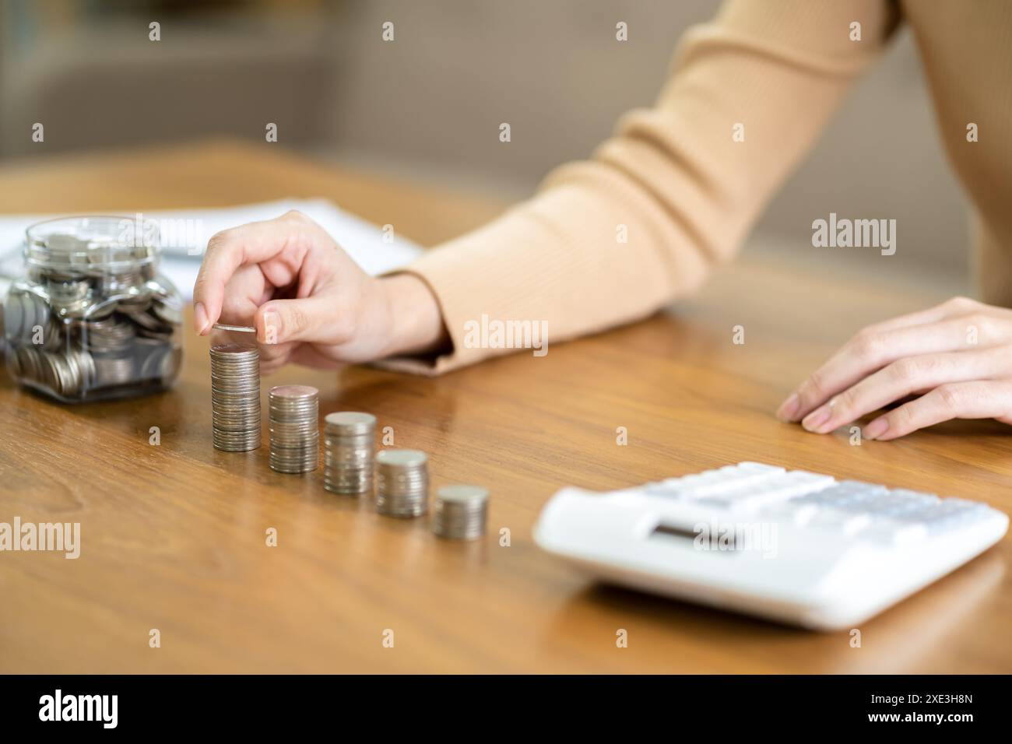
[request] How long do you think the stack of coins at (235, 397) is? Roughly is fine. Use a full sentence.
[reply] From one end to the other, the stack of coins at (235, 397) is roughly 0.05 m.
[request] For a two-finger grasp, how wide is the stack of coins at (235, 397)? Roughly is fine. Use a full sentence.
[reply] A gripper closing on the stack of coins at (235, 397) needs an opening of about 0.02 m.
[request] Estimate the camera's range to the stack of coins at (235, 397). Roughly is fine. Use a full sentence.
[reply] The stack of coins at (235, 397) has a depth from the camera of 0.85 m.
